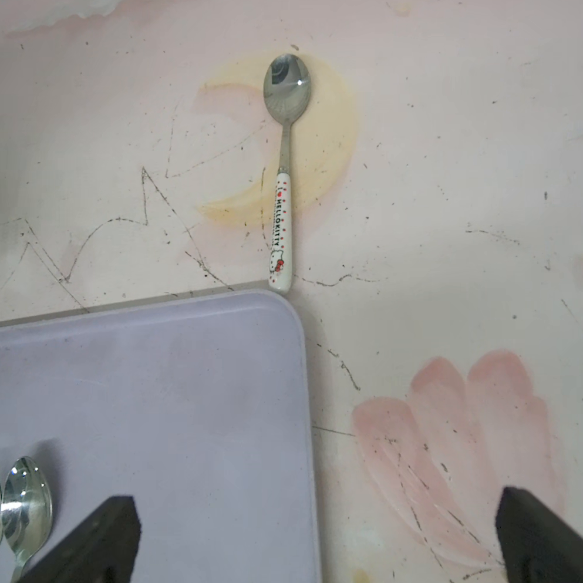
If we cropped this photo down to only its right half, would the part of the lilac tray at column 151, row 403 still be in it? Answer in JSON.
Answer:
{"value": "no"}
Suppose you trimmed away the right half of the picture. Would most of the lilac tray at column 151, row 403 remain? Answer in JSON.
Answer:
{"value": "yes"}
